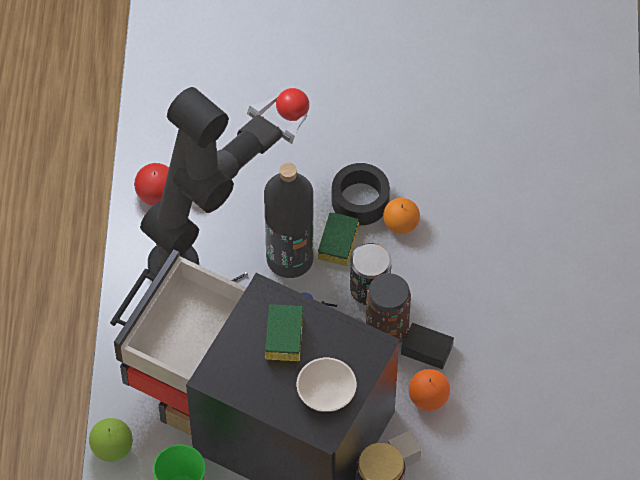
The 3D distance between point (163,406) and the bottle located at (289,223) comes to 0.39 m.
The 3D distance between point (372,311) and the block located at (407,447) comes to 0.25 m.
The 3D distance between point (342,215) and the jar located at (389,305) comes to 0.28 m.
The 3D distance between the box located at (427,346) and point (73,218) comes to 1.19 m.
The 3D distance between point (67,478) and point (382,181) comes to 0.98 m.
In camera coordinates, the box located at (427,346) has a depth of 4.41 m.
